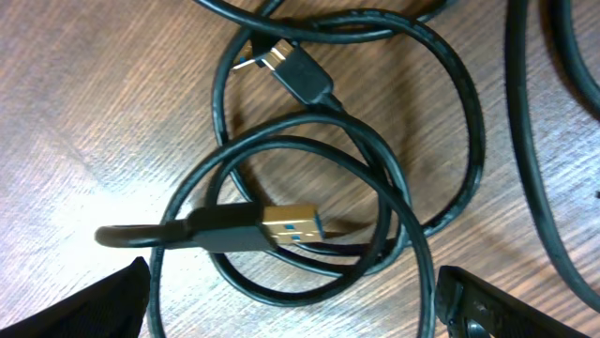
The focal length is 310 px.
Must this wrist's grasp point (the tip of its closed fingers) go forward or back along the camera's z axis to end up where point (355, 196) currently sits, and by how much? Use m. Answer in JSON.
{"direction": "forward", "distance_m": 0.047}

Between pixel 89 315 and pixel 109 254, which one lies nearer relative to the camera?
pixel 89 315

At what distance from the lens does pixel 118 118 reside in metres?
0.15

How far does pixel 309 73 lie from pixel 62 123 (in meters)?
0.13

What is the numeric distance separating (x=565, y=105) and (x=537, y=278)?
7.7 cm

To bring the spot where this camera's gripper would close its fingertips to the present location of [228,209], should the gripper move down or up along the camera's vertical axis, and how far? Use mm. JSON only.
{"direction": "up", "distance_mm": 21}

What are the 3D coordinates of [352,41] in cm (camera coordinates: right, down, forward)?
(2.1, -4.9, 11.7)

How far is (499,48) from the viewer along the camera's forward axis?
0.396ft

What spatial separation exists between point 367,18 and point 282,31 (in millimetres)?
32

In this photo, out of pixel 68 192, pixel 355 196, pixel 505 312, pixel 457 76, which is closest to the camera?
pixel 505 312

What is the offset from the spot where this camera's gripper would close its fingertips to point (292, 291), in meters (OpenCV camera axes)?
(-0.002, 0.029, 0.063)

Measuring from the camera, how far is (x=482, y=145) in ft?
0.38

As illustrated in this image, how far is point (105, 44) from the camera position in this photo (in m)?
0.14

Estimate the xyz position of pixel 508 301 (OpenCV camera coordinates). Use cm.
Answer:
(4.9, 3.1, 6.9)

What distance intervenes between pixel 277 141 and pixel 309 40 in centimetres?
4.1

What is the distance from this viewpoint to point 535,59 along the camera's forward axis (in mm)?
120

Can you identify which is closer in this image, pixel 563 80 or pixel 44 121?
pixel 563 80

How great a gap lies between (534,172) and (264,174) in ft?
0.35

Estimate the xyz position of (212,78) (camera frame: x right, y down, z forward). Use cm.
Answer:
(-3.9, -4.1, 14.0)

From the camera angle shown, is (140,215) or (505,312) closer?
(505,312)

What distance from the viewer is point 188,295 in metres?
0.17

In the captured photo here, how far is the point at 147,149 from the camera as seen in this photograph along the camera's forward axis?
0.499 feet

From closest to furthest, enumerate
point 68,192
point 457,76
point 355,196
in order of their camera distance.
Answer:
point 457,76 → point 355,196 → point 68,192

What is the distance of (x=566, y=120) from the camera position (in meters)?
0.12

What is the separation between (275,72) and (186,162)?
0.220 feet

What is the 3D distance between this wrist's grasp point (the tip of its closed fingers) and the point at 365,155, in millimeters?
57

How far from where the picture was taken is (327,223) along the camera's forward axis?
0.15 meters
